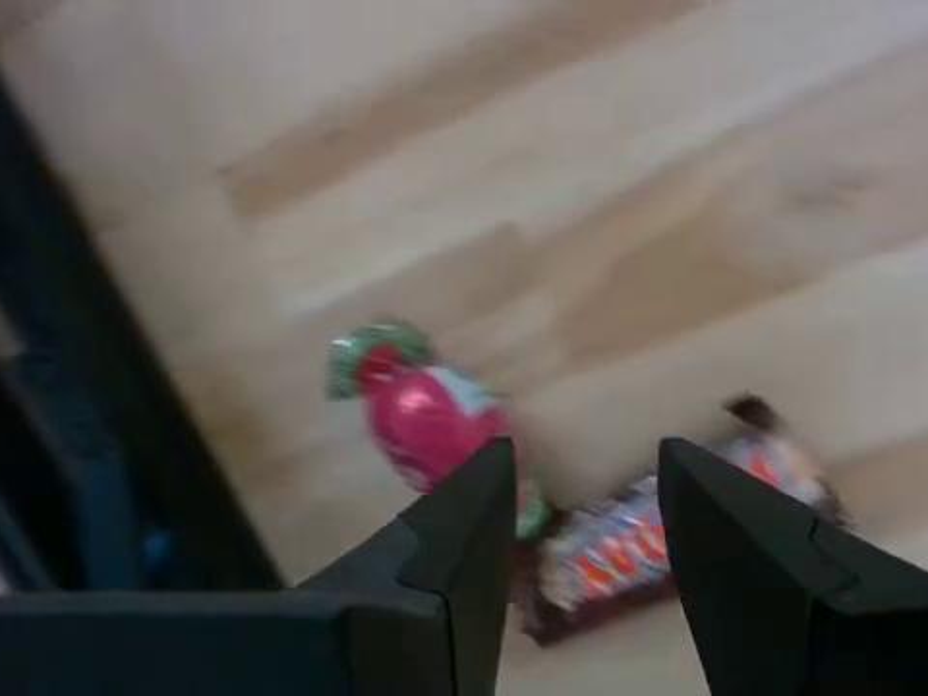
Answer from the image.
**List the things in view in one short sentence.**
A pink and green wrapped sweet and a small wrapped bar lie on a surface beside a dark object, with black gripper jaws in front.

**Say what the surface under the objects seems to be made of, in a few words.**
light-coloured wood

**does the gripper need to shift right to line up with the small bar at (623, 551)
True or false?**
True

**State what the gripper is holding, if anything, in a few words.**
nothing; its jaws are open

